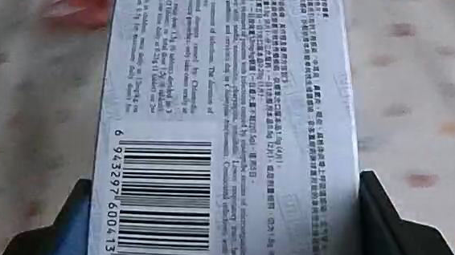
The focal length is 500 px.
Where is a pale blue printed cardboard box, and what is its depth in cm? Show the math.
Position in the image: (227, 116)
Edges: (100, 116), (354, 116)
Size in the image = 354 - 100 = 254 px
Physical size ≈ 6.1 cm
Distance from the camera = focal length × physical size / size in the image = 500 × 6.1 / 254 = 12.0 cm
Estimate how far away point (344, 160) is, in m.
0.111
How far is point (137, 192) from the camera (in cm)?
10.7
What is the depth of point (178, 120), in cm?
11.5
